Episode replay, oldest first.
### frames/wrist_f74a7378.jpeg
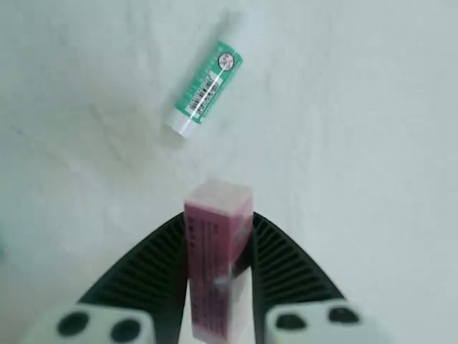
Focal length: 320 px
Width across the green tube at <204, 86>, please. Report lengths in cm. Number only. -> 2.0
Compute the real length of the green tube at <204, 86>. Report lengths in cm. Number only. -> 7.9
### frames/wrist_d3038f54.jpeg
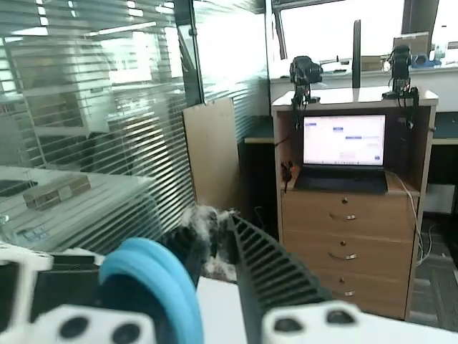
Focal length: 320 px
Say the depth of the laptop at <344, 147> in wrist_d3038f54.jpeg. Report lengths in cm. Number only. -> 139.4
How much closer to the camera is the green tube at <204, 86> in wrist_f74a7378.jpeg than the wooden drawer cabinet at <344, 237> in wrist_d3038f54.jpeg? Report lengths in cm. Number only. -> 110.1
